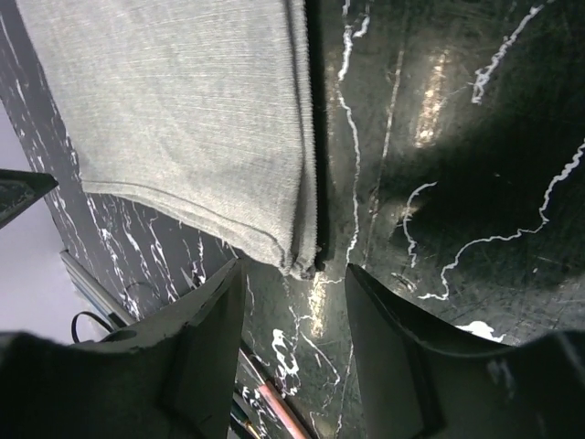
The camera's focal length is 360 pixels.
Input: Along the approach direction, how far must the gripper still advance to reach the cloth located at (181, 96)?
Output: 4.2 in.
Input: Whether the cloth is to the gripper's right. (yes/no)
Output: No.
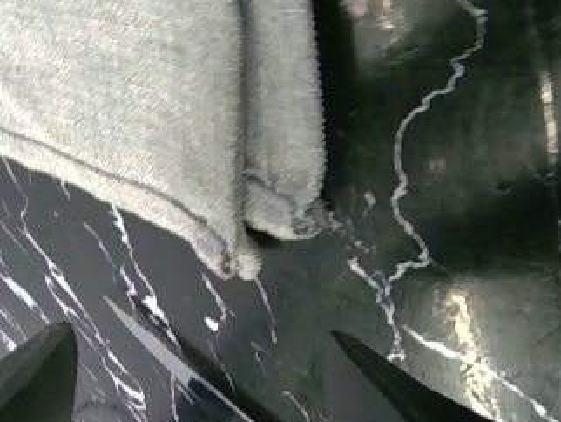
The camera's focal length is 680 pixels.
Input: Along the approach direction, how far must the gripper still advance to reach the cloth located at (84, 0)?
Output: 2.7 in.
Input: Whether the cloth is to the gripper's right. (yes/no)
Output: No.
